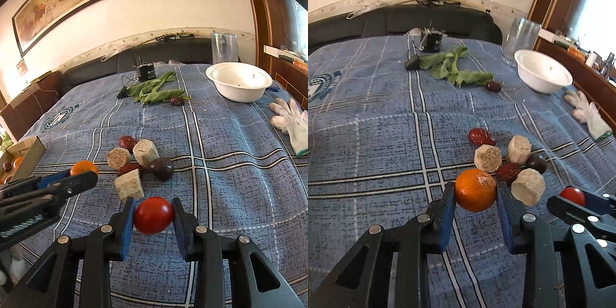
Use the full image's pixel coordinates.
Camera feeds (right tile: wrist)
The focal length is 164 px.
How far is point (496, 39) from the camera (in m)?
1.12
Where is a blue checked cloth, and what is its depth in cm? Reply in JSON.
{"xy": [371, 151], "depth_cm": 14.7}
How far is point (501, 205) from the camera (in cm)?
9.3
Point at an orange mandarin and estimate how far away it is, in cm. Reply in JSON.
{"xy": [476, 189], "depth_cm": 11.1}
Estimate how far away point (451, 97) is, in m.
0.23
